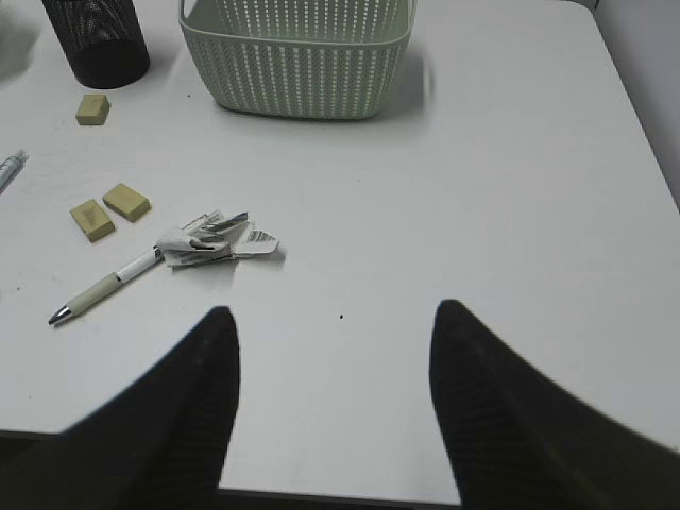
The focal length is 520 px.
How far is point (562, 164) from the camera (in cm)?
47.7
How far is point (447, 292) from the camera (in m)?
0.391
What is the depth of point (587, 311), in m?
0.383
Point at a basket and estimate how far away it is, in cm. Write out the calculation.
Position in the image: (298, 53)
Endpoints: (192, 60), (400, 60)
Size in the image = 400 - 192 = 208 px
Actual size ≈ 18.6 cm
Distance = focal length × actual size / size in the image = 520 × 18.6 / 208 = 46.5 cm
